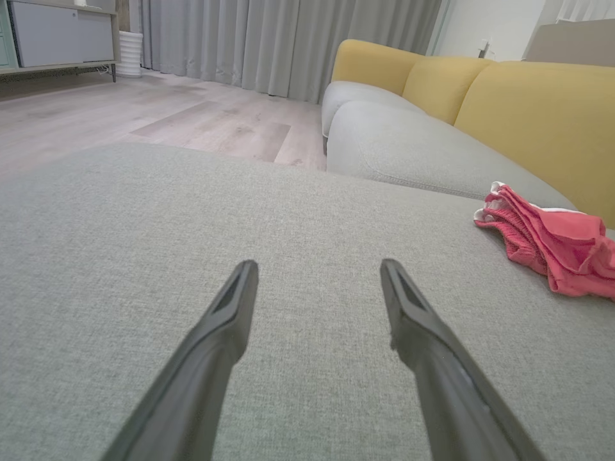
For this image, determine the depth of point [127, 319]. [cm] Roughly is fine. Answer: 18 centimetres
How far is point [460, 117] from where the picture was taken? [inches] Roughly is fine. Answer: 62 inches
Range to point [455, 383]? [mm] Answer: 62 millimetres
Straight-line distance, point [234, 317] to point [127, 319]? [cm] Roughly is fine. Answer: 14 centimetres
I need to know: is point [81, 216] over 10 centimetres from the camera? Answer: yes
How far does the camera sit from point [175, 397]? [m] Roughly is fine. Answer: 0.06 metres
